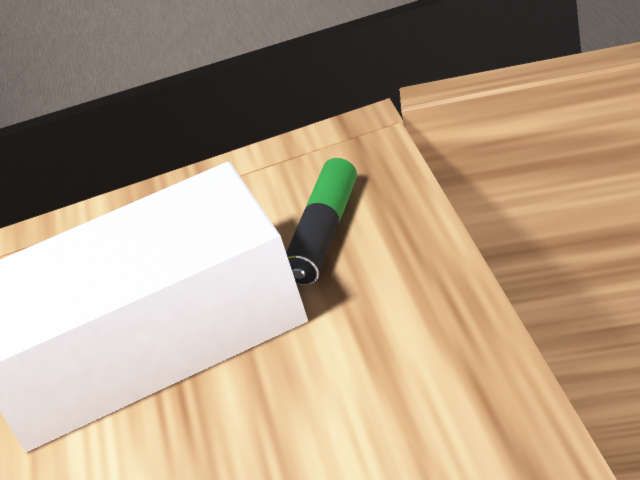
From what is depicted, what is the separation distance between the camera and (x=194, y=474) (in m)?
0.259

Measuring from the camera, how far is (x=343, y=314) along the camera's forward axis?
28.9 centimetres

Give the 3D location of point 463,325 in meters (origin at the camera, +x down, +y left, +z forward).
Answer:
(0.021, -0.036, 0.276)

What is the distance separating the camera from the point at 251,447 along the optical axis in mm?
261

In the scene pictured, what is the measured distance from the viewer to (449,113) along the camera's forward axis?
14.09 inches

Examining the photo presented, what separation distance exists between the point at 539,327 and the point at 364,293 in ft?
0.472

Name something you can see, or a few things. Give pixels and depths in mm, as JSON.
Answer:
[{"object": "block", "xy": [138, 303], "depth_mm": 265}]

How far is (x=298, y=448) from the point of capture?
25.8 centimetres

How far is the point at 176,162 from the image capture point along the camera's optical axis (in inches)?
52.16

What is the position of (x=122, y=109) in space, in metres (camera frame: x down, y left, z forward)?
(-0.149, 0.225, 1.270)

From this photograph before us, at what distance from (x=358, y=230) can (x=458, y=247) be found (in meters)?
0.031

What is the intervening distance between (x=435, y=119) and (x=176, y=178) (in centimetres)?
8.5

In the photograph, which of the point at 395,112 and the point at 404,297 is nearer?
the point at 404,297

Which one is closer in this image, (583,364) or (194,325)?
(194,325)

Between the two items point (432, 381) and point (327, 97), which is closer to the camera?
point (432, 381)

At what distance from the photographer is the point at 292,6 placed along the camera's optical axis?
354.0cm

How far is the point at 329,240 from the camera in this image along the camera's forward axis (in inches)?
12.01

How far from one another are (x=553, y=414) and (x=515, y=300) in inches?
6.41
